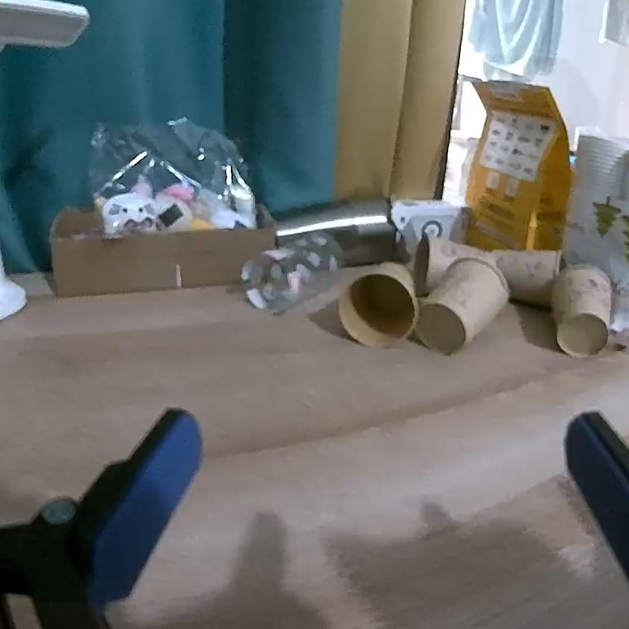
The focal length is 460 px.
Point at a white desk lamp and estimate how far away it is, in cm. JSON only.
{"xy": [31, 21], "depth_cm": 25.0}
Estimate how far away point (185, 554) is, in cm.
19.4
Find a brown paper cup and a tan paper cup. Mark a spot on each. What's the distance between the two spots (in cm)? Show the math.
Brown paper cup: pixel (471, 294), depth ≈ 42.7 cm
Tan paper cup: pixel (376, 308), depth ≈ 44.1 cm
Offset in the image plane ≈ 9.1 cm
Depth offset = 44.1 − 42.7 = 1.4 cm
Total distance = √(offset in the image plane² + depth offset²) = √(9.1² + 1.4²) = 9.2 cm
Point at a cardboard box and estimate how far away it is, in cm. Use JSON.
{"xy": [90, 264], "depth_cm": 41.4}
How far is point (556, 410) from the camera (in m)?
0.347
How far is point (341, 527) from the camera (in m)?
0.230
